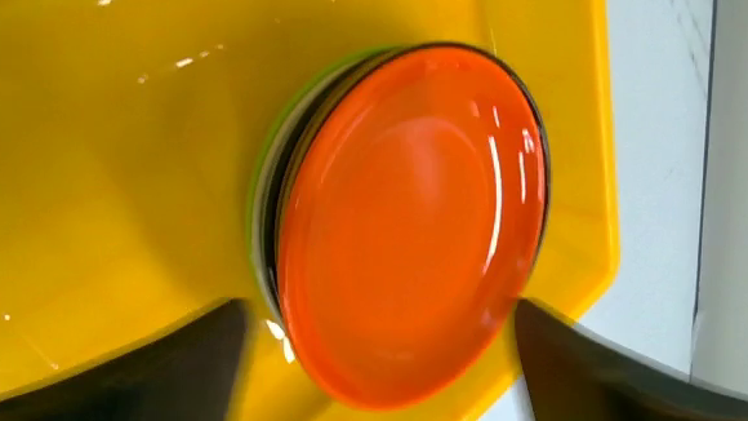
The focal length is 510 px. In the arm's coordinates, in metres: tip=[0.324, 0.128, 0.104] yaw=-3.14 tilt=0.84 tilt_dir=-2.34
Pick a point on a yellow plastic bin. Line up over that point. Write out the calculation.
Yellow plastic bin: pixel (145, 58)
Where the gripper would land: (308, 268)
Error right in the picture ≈ -0.033 m
Error up in the picture ≈ 0.072 m
Picture right, in the arm's axes = (cos(yaw), sin(yaw)) = (cos(-3.14), sin(-3.14)) = (-1.000, -0.002)
Picture up, in the arm's axes = (-sin(yaw), cos(yaw)) = (0.002, -1.000)
Move = error right * picture right + error up * picture up = -0.033 * (-1.000, -0.002) + 0.072 * (0.002, -1.000) = (0.033, -0.072) m
New position = tip + move = (0.324, 0.128) + (0.033, -0.072) = (0.357, 0.056) m
Length of the move = sqrt(0.033^2 + (-0.072)^2) = 0.079 m
Lined up before moving (within 0.02 m)? 0.079 >= 0.02, so no
